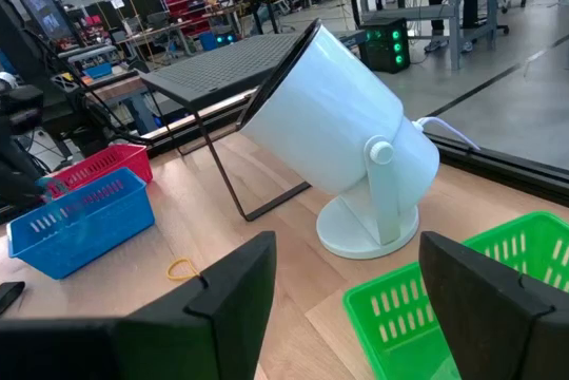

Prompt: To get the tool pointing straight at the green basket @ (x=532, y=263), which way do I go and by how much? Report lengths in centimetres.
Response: 13.8 centimeters right, then 7.7 centimeters down

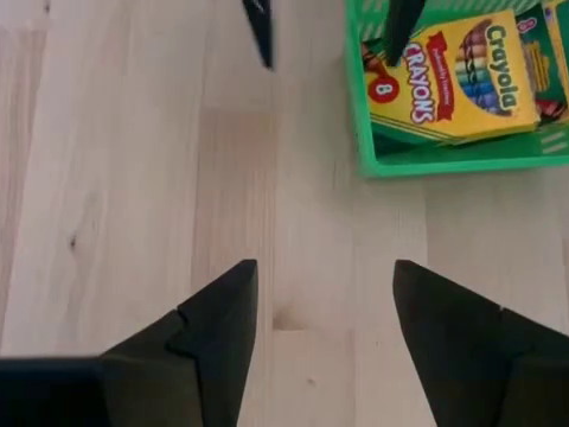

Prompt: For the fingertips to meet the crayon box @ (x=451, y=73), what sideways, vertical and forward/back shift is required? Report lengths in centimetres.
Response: 7.9 centimeters right, then 5.2 centimeters up, then 14.0 centimeters forward

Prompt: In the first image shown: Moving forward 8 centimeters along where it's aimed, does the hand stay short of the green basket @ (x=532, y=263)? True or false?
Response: true

